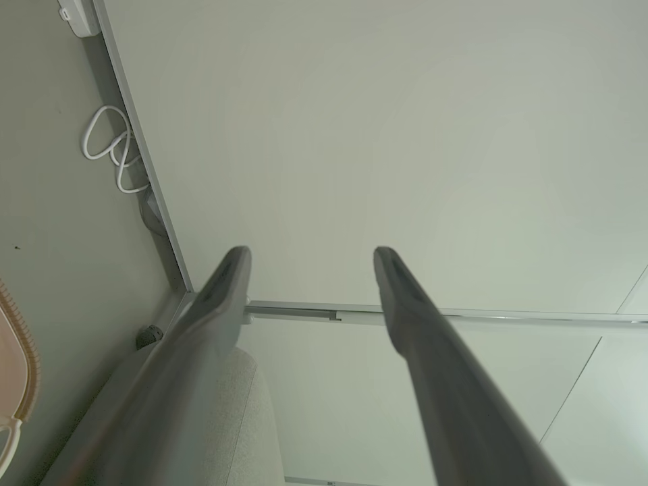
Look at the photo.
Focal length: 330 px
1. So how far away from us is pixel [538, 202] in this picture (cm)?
71.3 cm.
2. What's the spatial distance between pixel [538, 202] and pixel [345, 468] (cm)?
141.1 cm.
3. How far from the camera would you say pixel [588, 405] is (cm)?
105.3 cm.
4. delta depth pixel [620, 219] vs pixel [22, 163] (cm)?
20.1 cm.
